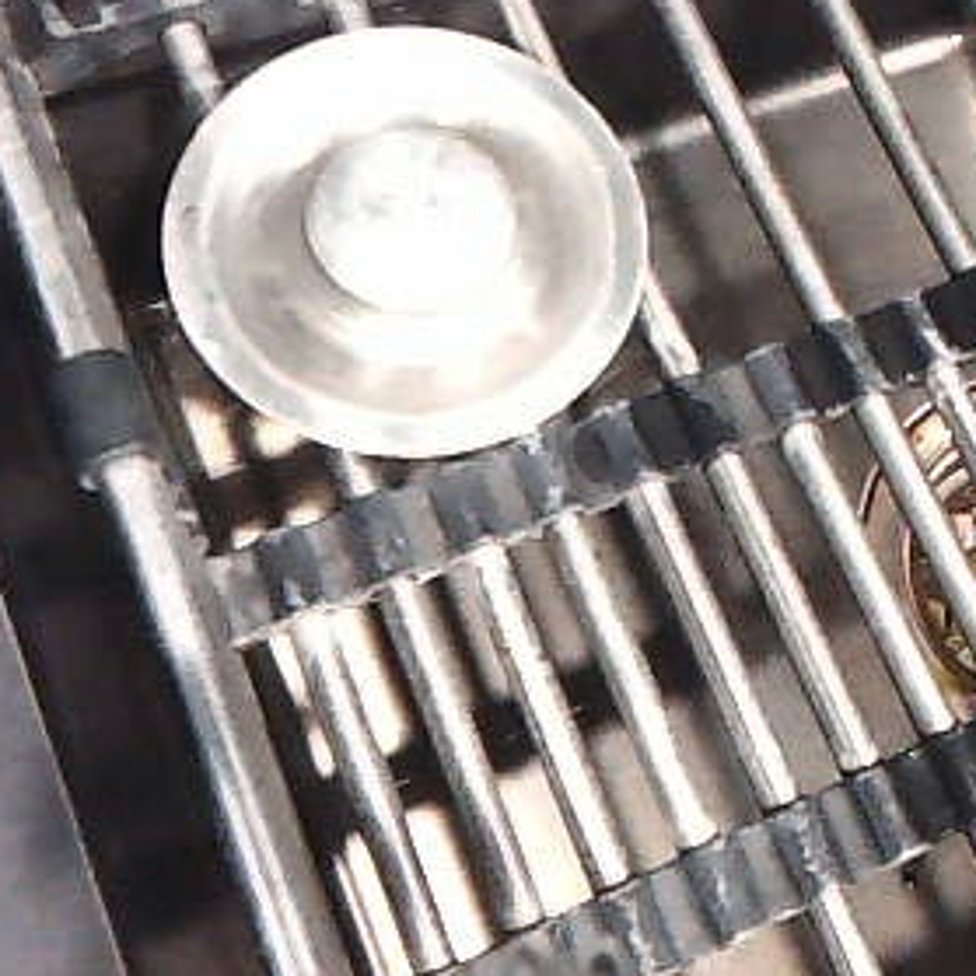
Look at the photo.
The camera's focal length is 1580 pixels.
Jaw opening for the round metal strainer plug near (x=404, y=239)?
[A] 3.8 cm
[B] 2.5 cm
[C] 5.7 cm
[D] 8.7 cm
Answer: D
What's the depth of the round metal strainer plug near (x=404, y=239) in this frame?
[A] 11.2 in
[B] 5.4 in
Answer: A
